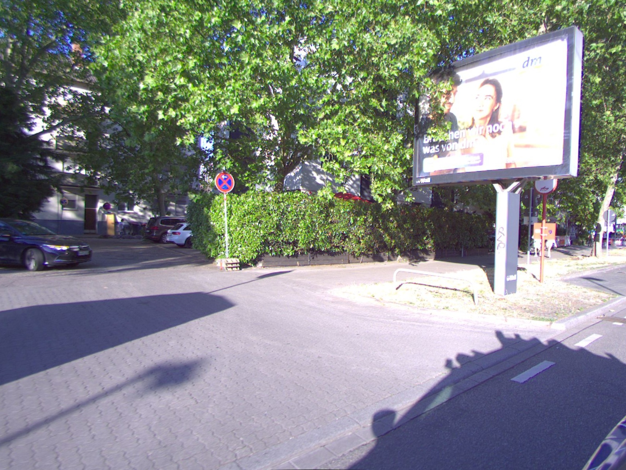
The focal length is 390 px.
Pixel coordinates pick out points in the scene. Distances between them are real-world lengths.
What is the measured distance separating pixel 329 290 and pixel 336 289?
168 millimetres

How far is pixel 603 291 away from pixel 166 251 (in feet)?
56.3

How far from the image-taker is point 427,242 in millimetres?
19231

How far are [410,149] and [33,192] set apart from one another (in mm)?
17067

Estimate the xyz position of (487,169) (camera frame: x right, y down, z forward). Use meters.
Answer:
(3.92, -1.42, 8.66)

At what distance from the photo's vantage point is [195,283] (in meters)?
8.90

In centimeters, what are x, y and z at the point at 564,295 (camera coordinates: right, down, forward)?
(549, 126, 843)

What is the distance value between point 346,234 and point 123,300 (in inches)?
353

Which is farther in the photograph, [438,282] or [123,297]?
[438,282]

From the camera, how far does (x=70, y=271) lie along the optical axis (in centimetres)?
1087

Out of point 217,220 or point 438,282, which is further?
point 217,220

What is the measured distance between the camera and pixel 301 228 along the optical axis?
41.1ft

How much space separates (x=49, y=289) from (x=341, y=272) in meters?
7.31

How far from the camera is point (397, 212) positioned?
52.2 ft

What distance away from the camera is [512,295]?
784cm

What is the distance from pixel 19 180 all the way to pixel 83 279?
11918mm

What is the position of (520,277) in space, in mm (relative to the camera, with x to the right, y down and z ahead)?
(5723, 1127, 10634)

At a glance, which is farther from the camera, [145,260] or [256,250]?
[145,260]

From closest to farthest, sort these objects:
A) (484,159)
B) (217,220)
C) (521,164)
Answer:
(521,164), (484,159), (217,220)

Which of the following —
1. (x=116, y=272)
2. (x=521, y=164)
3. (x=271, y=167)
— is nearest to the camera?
(x=521, y=164)

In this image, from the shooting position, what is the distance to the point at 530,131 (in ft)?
26.7

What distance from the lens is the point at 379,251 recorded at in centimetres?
1686

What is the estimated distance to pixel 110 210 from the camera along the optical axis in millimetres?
32241
